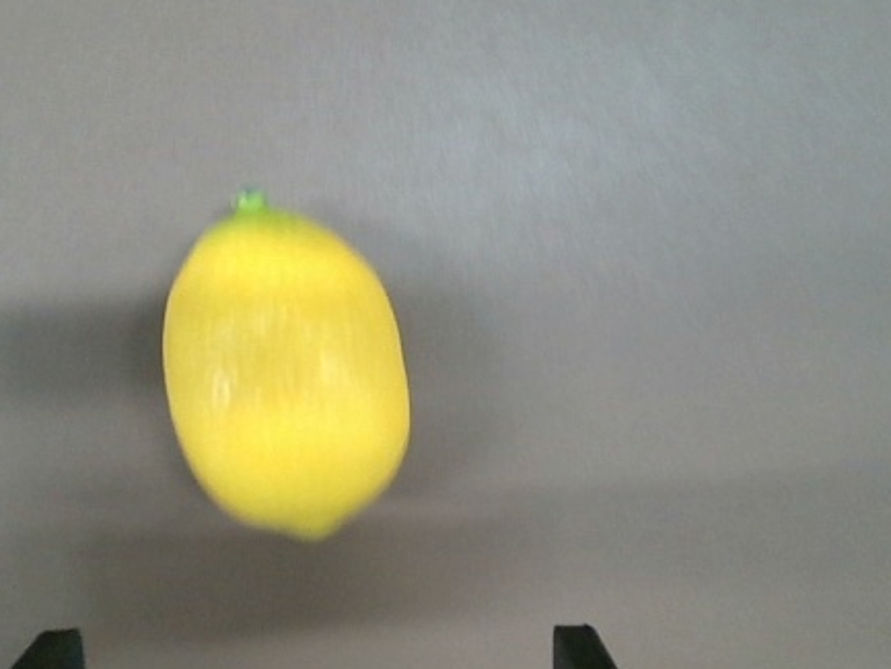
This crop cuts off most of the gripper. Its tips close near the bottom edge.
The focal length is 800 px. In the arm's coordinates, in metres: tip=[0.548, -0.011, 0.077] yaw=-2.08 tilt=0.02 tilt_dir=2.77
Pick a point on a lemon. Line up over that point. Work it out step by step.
Lemon: pixel (289, 371)
Going straight down, the gripper lands at: (333, 527)
Gap right in the image ≈ -0.007 m
Gap up in the image ≈ 0.052 m
Image right, in the arm's axes = (cos(yaw), sin(yaw)) = (cos(-2.08), sin(-2.08)) = (-0.487, -0.873)
Image up, in the arm's axes = (-sin(yaw), cos(yaw)) = (0.873, -0.487)
Move = gap right * image right + gap up * image up = -0.007 * (-0.487, -0.873) + 0.052 * (0.873, -0.487) = (0.049, -0.019) m
Goal = tip + move = (0.548, -0.011) + (0.049, -0.019) = (0.597, -0.030) m
Length of the move = sqrt(0.049^2 + (-0.019)^2) = 0.053 m
Lined up before the move (within 0.02 m)? 0.053 >= 0.02, so no
